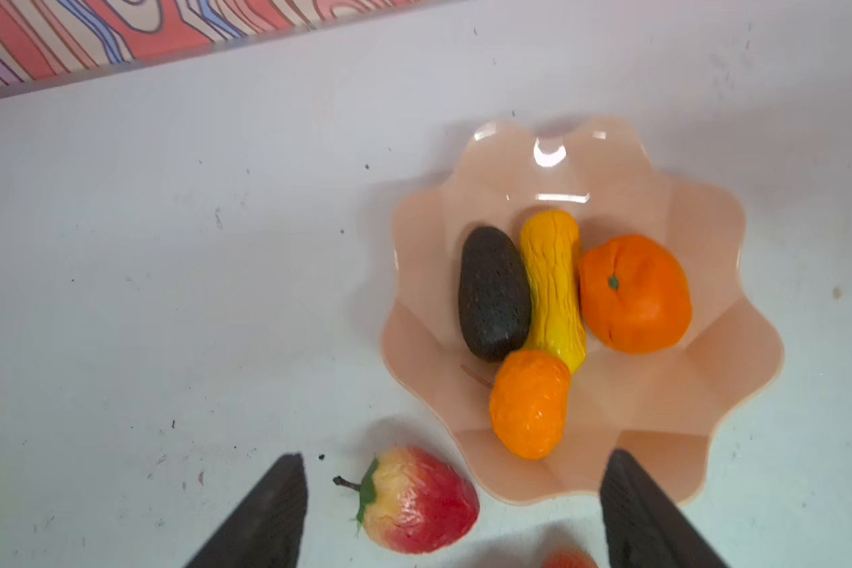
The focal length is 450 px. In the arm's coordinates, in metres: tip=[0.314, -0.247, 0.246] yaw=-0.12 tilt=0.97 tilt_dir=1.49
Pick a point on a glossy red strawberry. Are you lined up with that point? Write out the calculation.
Glossy red strawberry: pixel (419, 499)
Where the gripper would land, going straight down: (464, 490)
Gap right in the image ≈ -0.026 m
Gap up in the image ≈ -0.004 m
Image right, in the arm's axes = (cos(yaw), sin(yaw)) = (cos(-0.12), sin(-0.12)) = (0.993, -0.120)
Image up, in the arm's axes = (-sin(yaw), cos(yaw)) = (0.120, 0.993)
Move = gap right × image right + gap up × image up = -0.026 × (0.993, -0.120) + (-0.004) × (0.120, 0.993) = (-0.026, -0.001) m
Target = tip + move = (0.314, -0.247) + (-0.026, -0.001) = (0.288, -0.248) m
Length of the move = √((-0.026)² + (-0.001)²) = 0.026 m
Lined up (within 0.02 m)? 0.026 ≥ 0.02, so no
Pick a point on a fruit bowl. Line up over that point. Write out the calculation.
Fruit bowl: pixel (725, 388)
Where the gripper would land, going straight down: (464, 490)
Gap right in the image ≈ 0.160 m
Gap up in the image ≈ 0.049 m
Image right, in the arm's axes = (cos(yaw), sin(yaw)) = (cos(-0.12), sin(-0.12)) = (0.993, -0.120)
Image up, in the arm's axes = (-sin(yaw), cos(yaw)) = (0.120, 0.993)
Move = gap right × image right + gap up × image up = 0.160 × (0.993, -0.120) + 0.049 × (0.120, 0.993) = (0.165, 0.029) m
Target = tip + move = (0.314, -0.247) + (0.165, 0.029) = (0.479, -0.218) m
Length of the move = √(0.165² + 0.029²) = 0.168 m
Lined up before the move (within 0.02 m)? 0.168 ≥ 0.02, so no
